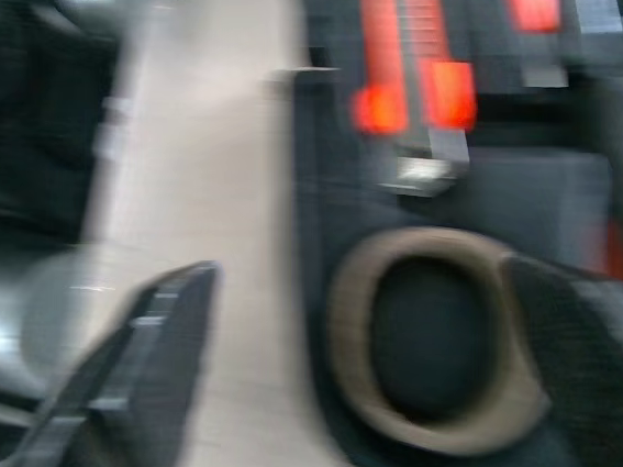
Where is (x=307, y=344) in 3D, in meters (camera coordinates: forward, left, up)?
(0.110, 0.001, -0.028)

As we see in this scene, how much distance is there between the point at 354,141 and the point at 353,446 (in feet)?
0.260

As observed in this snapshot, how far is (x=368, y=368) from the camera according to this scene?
10.6cm

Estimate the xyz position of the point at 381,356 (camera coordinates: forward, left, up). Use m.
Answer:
(0.108, -0.018, -0.031)

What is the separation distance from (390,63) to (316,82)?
0.078 ft

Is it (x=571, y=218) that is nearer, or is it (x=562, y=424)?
(x=562, y=424)

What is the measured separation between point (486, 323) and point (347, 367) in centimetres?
3.7

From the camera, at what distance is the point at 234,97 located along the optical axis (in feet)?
0.507

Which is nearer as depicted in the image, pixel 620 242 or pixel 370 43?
pixel 620 242

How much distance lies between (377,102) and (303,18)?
3.4 cm

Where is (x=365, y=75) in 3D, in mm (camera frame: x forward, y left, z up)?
(128, -16, 47)

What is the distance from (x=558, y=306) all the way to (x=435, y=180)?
52 millimetres

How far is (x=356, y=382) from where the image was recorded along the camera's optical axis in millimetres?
104

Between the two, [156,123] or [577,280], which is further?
[156,123]

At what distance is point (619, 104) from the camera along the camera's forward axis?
121 mm

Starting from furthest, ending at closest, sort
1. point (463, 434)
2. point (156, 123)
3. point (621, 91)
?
point (156, 123), point (621, 91), point (463, 434)

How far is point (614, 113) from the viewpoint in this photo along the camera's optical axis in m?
0.121

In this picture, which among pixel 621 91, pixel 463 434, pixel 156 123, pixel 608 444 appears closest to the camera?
pixel 608 444

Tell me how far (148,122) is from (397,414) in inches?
5.01

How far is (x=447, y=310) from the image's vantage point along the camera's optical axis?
0.364 feet

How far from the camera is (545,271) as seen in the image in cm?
8.3

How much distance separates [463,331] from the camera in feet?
0.357

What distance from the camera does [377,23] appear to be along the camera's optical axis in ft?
0.437
